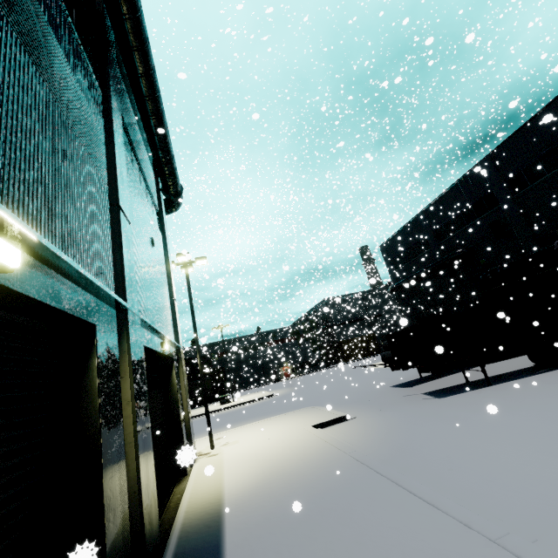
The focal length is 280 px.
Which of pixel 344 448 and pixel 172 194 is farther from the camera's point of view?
pixel 172 194

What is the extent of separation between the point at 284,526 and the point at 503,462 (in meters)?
5.23

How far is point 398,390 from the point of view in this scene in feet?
59.5

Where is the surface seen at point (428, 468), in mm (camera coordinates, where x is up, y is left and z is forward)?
(-4798, -3783, 7059)

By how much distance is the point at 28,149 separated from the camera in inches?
139

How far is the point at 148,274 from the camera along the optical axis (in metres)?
9.74

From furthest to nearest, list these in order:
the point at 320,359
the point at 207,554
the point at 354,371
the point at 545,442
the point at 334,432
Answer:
the point at 320,359 → the point at 354,371 → the point at 334,432 → the point at 545,442 → the point at 207,554

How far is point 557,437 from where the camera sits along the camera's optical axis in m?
7.04

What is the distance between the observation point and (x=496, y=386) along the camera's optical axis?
43.3ft

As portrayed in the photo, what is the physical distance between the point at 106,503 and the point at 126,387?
181 cm

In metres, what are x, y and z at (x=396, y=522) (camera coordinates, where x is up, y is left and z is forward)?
(-4.24, -2.04, 4.86)

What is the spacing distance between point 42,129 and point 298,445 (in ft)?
38.1

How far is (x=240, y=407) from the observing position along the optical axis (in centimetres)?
3008

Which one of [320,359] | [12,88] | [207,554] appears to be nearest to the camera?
[12,88]

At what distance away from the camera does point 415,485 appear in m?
5.84

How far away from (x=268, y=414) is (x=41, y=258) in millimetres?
20865

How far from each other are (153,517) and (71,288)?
15.2 feet

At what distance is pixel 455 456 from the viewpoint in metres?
7.34

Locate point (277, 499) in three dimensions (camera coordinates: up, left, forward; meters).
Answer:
(-5.37, 0.03, 6.80)

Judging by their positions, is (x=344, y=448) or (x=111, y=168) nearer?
(x=111, y=168)

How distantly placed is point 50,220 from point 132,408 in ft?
11.7

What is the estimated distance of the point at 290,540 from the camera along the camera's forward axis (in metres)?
5.11

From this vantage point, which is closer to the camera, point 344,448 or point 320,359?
point 344,448
